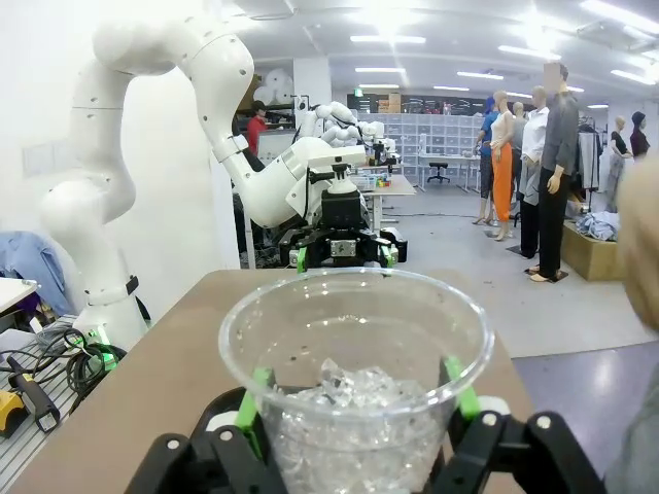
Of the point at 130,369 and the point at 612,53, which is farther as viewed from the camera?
the point at 612,53

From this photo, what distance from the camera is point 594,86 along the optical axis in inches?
184.16

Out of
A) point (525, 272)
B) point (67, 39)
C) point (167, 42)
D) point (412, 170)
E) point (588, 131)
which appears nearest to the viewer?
point (167, 42)

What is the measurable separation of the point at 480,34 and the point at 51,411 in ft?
16.73

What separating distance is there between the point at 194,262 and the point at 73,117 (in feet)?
4.40

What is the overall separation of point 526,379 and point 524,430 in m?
1.99

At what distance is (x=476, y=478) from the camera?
79mm

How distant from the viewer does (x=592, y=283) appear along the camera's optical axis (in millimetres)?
2722

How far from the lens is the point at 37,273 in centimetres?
169.1

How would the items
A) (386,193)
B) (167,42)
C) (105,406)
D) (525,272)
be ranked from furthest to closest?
(525,272) > (386,193) > (167,42) > (105,406)

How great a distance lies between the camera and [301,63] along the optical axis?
5.12 m

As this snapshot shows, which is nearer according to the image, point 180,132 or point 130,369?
point 130,369

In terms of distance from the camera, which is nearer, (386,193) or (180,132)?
(180,132)

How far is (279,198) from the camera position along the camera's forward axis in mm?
565

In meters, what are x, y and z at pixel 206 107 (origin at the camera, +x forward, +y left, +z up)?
(0.532, 0.197, 0.244)

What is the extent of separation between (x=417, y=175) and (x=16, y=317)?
538.9 centimetres

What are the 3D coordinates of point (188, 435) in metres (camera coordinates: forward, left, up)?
(0.369, 0.161, -0.200)

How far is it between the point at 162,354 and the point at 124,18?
1.764 feet

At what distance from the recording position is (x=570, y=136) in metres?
2.35

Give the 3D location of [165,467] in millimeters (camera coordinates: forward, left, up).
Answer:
(87, 47, -59)

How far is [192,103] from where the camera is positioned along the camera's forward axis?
5.001 feet

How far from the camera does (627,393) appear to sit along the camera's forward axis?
145.0cm

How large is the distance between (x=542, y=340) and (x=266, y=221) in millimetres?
2094
